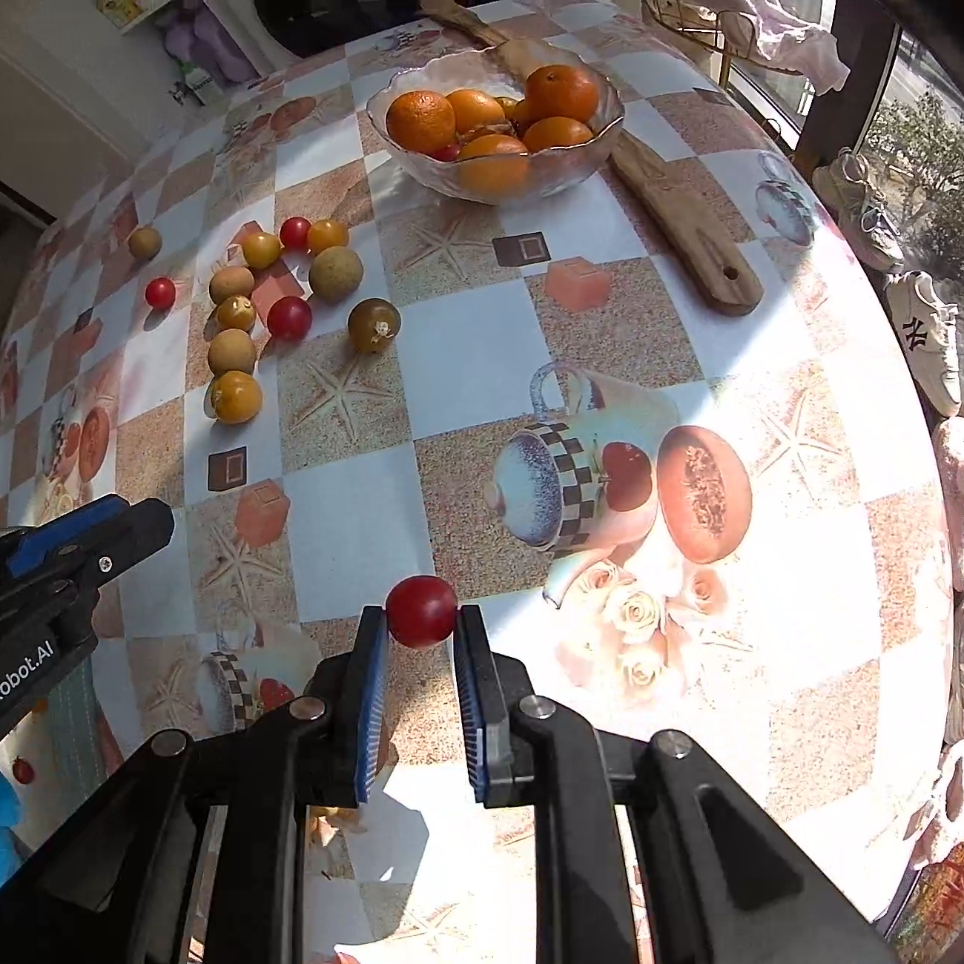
Q1. How far is the brown fruit located at (229, 282) from me, looking through this camera?
Options: 13.2 cm | 8.3 cm | 5.3 cm | 20.8 cm
A1. 20.8 cm

Q2. How far is the red tomato located at (423, 603) from me, looking through this camera?
Options: 23.4 cm | 11.5 cm | 47.5 cm | 96.5 cm
A2. 11.5 cm

Q3. 3 cm of clearance, enough for the red tomato located at (423, 603)?
Options: Yes | No
A3. Yes

